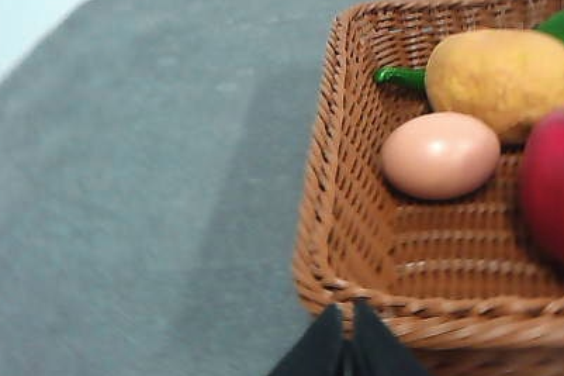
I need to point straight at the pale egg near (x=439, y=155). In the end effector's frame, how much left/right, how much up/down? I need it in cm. right by 4, down by 3
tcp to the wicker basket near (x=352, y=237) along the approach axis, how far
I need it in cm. 13
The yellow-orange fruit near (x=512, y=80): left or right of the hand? right
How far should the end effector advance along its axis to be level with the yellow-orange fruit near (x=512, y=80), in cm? 22
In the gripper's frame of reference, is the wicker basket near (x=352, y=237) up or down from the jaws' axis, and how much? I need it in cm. down by 5
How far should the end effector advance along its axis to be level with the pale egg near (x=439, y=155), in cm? 18
